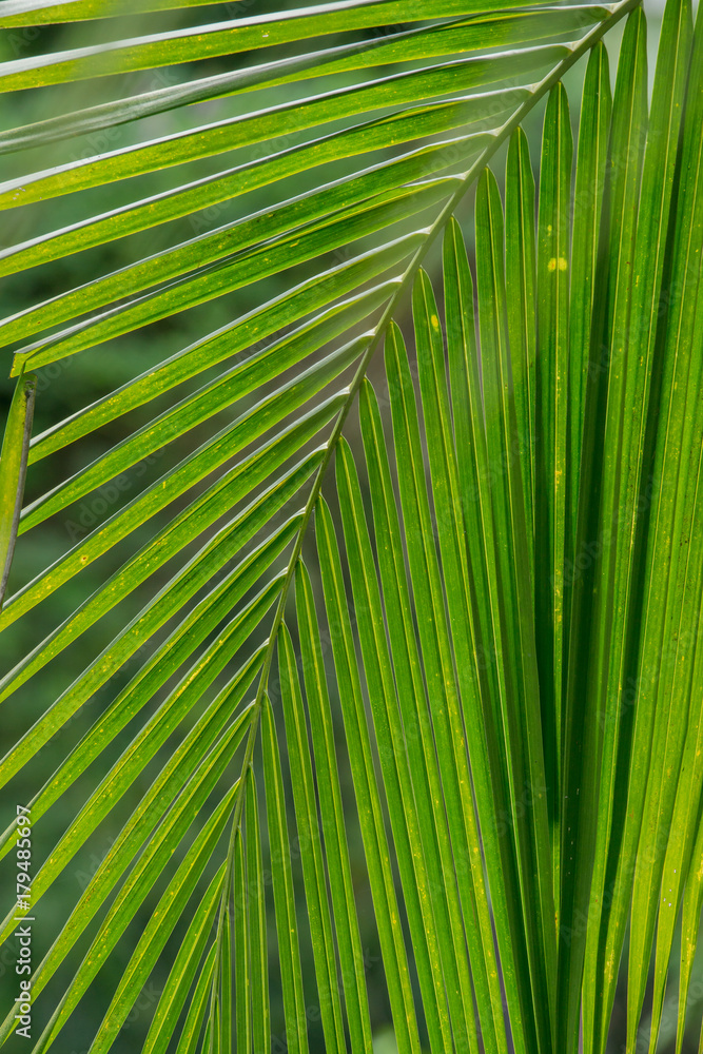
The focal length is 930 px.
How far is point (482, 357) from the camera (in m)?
0.47
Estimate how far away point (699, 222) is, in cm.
43.1
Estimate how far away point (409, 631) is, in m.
0.50
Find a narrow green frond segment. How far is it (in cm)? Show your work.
Location: (553, 438)
Edge pixels: (560, 84), (560, 887)
Size in pixels = 887 - 84 = 803 px
Physical size ≈ 40.0 cm
Distance from the camera = focal length * physical size / size in pixels = 930 * 40.0 / 803 = 46.3 cm
